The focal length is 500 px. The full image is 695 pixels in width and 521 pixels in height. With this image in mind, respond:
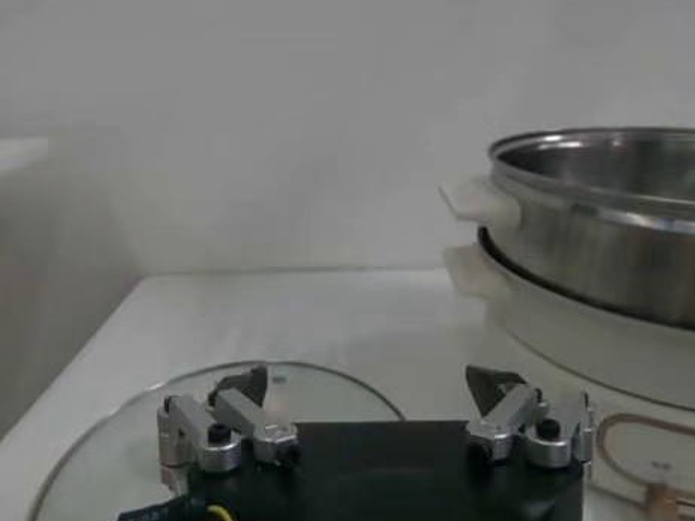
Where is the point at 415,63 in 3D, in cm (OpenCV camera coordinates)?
(8.6, -24.9, 62.6)

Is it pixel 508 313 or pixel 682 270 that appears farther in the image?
pixel 508 313

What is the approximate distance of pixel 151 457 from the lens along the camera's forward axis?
0.398m

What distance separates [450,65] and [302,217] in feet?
0.916

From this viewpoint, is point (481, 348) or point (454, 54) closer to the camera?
point (481, 348)

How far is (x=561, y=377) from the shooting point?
34.8 cm

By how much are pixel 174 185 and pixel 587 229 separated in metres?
0.549

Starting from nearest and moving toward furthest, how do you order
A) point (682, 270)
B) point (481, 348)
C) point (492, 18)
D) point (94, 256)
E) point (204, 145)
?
point (682, 270), point (481, 348), point (492, 18), point (204, 145), point (94, 256)

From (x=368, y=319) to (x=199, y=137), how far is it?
0.329m

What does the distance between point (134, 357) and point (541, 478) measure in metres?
0.484

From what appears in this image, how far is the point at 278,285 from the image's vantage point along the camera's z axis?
27.11 inches

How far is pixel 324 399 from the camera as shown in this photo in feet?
1.483

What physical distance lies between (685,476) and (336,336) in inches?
13.49

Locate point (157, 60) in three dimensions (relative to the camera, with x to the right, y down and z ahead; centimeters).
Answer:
(-24.1, -25.3, 62.1)

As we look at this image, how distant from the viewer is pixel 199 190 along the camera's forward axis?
2.241 feet

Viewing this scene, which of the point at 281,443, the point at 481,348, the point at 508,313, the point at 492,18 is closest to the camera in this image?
the point at 281,443

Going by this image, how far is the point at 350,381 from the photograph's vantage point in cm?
47.5

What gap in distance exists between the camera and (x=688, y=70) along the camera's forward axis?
635mm

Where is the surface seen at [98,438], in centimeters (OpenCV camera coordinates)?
(-21.3, 15.2, 41.8)

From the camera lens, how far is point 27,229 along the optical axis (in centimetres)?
69.8

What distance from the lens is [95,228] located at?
27.58 inches

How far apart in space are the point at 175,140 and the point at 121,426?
38.2cm

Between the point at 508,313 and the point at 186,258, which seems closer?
the point at 508,313
